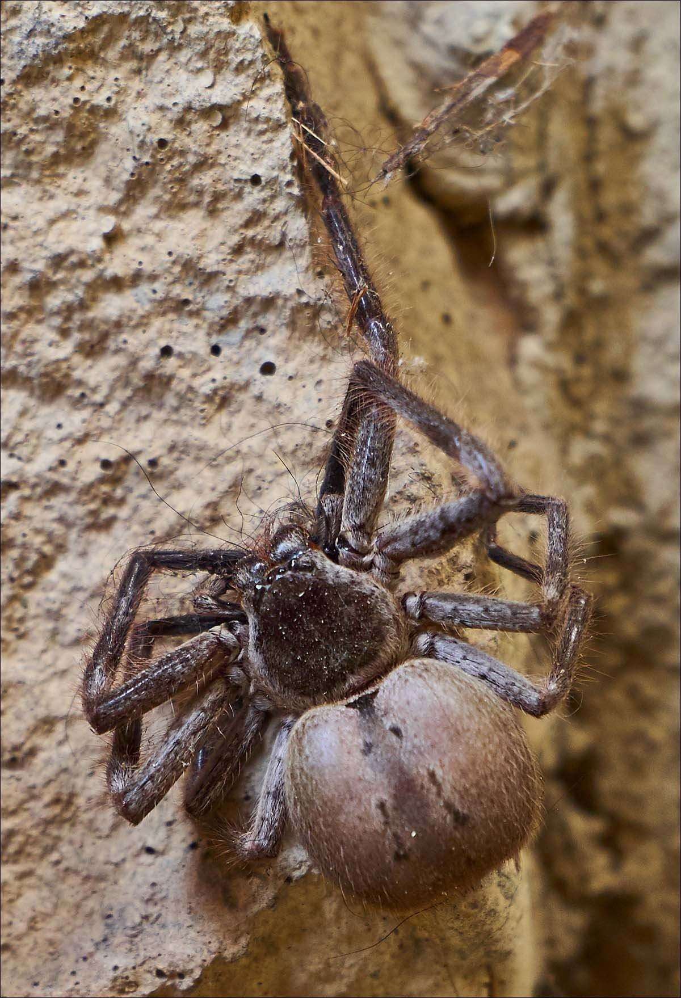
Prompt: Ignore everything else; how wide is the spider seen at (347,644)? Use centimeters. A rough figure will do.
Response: 3

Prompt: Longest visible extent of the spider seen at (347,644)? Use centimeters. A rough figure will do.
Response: 6

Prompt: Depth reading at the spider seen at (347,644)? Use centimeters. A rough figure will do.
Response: 8

